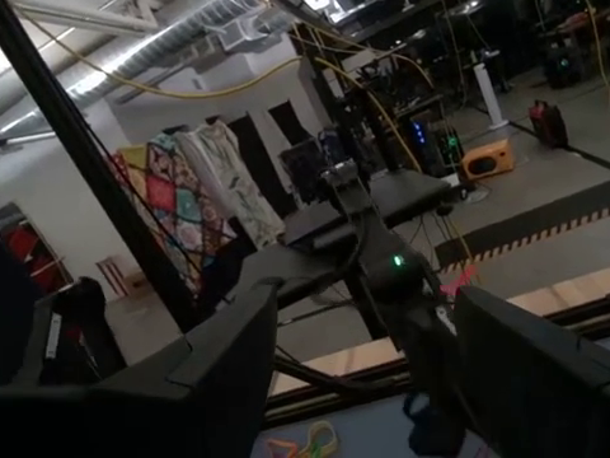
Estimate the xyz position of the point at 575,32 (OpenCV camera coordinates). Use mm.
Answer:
(3253, -2366, 4713)

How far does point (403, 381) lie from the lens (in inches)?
28.77

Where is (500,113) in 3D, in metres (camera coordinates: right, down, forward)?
(2.472, -1.456, 5.040)

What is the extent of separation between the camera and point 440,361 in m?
0.394

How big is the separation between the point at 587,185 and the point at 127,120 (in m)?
5.213

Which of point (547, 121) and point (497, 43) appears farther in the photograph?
point (497, 43)

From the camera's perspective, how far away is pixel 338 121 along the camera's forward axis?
1.191m

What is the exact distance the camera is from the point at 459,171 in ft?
13.809

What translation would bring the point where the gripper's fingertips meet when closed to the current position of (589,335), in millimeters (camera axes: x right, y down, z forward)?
(436, 150, 515)

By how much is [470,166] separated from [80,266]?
4587mm

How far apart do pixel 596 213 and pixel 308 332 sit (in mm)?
2102

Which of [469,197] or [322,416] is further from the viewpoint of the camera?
[469,197]

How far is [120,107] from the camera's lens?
5.451 m

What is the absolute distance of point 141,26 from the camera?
4.325m

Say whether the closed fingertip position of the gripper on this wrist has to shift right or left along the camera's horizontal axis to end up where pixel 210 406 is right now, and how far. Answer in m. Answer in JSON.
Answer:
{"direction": "left", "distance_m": 0.032}

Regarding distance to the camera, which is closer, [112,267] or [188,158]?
[188,158]

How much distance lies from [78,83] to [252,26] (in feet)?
6.968

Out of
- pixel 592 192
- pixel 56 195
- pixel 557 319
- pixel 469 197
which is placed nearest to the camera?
pixel 557 319

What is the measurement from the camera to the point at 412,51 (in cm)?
510.0

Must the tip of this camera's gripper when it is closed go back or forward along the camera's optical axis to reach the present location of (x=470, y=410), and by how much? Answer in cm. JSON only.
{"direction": "forward", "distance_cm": 32.6}

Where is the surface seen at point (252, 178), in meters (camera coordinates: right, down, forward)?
(-0.677, -0.659, 5.464)

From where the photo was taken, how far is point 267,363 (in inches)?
3.77

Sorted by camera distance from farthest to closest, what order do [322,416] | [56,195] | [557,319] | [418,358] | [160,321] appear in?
[56,195] > [160,321] > [322,416] > [557,319] > [418,358]

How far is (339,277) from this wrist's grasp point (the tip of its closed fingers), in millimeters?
1171

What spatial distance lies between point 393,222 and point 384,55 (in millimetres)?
4294

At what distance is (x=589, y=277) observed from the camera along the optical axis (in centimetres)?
75.0

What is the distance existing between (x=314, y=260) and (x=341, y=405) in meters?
0.650
